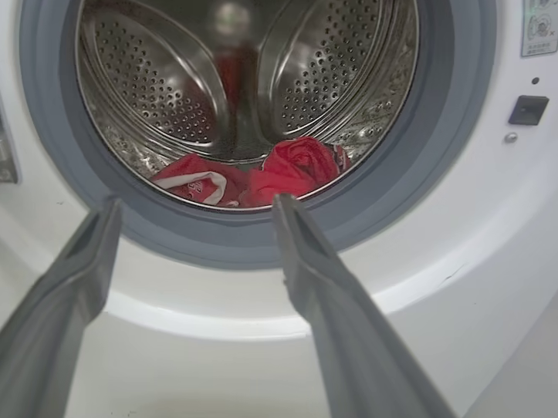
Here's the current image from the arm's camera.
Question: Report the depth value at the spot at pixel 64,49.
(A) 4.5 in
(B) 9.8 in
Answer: B

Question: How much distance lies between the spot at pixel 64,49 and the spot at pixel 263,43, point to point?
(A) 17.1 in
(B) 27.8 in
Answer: A

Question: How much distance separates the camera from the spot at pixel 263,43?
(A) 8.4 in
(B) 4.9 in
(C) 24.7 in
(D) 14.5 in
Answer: C

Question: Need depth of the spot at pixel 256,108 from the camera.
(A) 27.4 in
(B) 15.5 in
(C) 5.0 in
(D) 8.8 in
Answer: A

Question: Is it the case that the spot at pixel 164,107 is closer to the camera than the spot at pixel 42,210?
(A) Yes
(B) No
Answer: B

